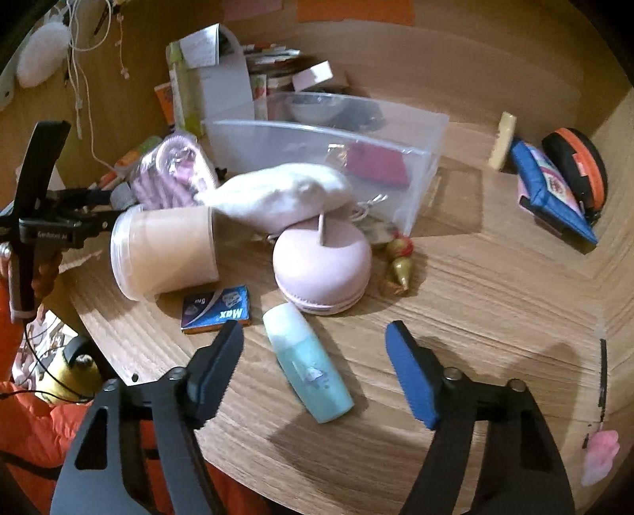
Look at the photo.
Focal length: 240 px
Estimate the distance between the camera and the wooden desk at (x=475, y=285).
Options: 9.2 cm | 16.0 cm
16.0 cm
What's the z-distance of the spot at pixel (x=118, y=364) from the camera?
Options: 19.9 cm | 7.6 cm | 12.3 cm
12.3 cm
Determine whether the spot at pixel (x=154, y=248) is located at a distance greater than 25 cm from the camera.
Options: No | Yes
No
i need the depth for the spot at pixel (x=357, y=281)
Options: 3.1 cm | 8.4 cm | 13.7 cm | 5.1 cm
13.7 cm
